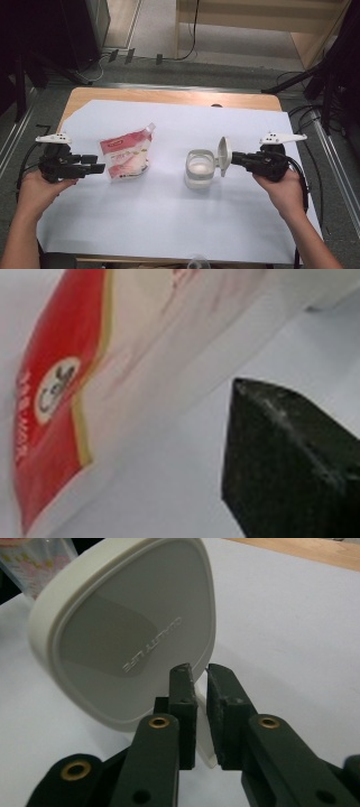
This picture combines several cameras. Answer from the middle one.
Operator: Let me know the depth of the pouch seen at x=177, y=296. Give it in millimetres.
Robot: 132 mm.
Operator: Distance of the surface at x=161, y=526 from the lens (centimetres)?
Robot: 21.1 cm.
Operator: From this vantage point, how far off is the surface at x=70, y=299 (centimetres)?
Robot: 18.2 cm.
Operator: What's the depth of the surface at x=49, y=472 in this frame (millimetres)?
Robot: 149 mm.
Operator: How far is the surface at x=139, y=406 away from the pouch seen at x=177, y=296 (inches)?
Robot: 1.1 in.
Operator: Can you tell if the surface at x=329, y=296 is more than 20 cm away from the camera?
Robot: Yes.
